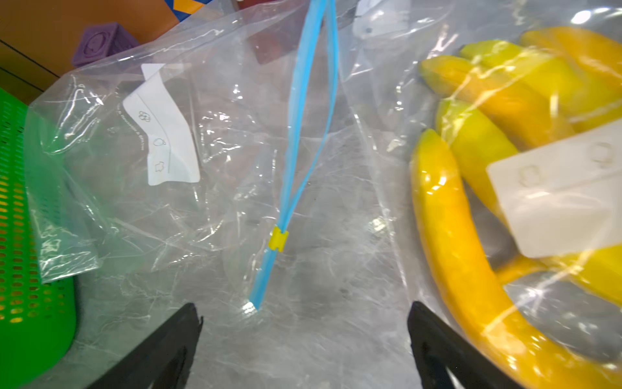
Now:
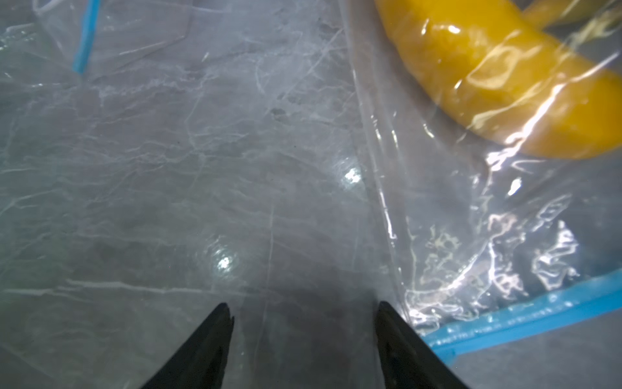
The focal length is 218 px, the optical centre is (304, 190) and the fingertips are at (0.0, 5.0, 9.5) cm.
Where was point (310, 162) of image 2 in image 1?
[366, 330]
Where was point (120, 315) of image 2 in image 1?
out of view
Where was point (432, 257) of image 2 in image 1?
out of view
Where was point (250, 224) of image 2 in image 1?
[327, 369]
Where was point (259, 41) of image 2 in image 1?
[330, 239]
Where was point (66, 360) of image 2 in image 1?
out of view
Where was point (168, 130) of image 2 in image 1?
[274, 294]
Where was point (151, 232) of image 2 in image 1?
[263, 366]
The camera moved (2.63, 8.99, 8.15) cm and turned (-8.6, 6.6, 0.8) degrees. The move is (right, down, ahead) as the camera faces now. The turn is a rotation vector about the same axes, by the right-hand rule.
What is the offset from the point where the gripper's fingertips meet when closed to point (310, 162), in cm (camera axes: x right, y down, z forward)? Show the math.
In image 1: (366, 330)
Lens distortion: small, but non-square pixels can throw off triangulation
Estimated depth ≈ 11.0 cm
Right of the camera = (x - centre x) · depth / focal length = (310 - 304) · 11.0 / 218 = 0.3 cm
Down from the camera = (y - centre y) · depth / focal length = (162 - 190) · 11.0 / 218 = -1.4 cm
Offset = (right, down, depth) - fingertips = (0.3, -1.4, 11.0) - (0.0, 5.0, 9.5) = (0.3, -6.4, 1.5) cm
Is that point where the fingertips would close? no
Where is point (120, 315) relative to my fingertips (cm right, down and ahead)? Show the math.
In image 1: out of view, so can't triangulate
Estimated depth ≈ 11.2 cm
Right of the camera ≈ -9.5 cm
Down from the camera ≈ 6.0 cm
Offset = (right, down, depth) - fingertips = (-9.5, 6.0, 11.2) - (0.0, 5.0, 9.5) = (-9.5, 1.0, 1.7) cm
Is that point where the fingertips would close? no
